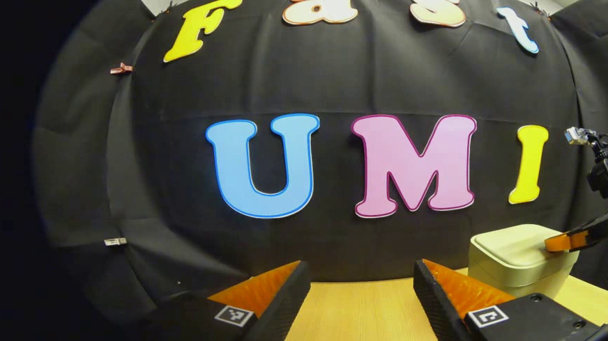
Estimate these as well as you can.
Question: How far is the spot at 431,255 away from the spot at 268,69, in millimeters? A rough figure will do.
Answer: It comes to 827 mm.

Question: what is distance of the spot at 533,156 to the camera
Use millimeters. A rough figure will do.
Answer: The spot at 533,156 sits about 445 mm away.

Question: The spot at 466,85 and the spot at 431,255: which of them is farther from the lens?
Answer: The spot at 431,255 is more distant.

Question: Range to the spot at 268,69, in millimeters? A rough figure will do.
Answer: About 593 mm.

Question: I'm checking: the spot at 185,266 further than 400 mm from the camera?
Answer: yes

